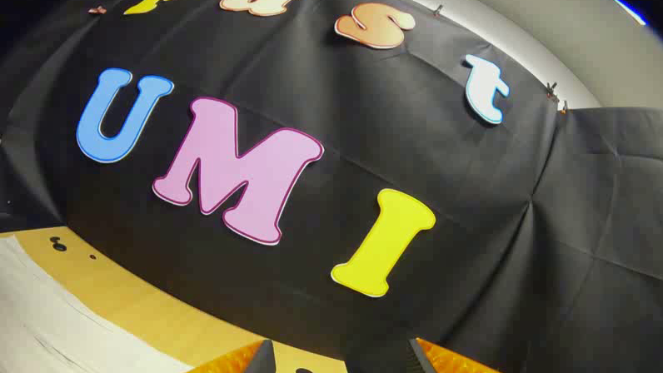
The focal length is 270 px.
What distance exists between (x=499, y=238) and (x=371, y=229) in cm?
48.1

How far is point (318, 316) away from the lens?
28.15 inches

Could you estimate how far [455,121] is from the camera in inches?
30.83

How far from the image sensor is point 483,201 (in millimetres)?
784

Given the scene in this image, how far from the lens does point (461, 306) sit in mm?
765

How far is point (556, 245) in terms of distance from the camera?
2.237ft

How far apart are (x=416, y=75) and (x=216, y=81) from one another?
617 millimetres

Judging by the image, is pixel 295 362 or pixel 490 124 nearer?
pixel 295 362

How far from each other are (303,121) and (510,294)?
0.967 metres

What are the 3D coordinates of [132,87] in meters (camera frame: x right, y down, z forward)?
(-0.680, -0.431, 0.674)

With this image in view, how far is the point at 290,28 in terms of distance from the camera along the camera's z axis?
742mm

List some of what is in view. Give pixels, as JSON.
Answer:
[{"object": "trousers", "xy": [42, 338]}]

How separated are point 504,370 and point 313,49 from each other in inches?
56.03

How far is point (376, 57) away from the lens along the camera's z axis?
762 millimetres

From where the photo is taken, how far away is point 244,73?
72.0 centimetres

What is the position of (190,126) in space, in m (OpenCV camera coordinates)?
(-0.409, -0.213, 0.693)

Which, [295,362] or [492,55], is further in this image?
[492,55]
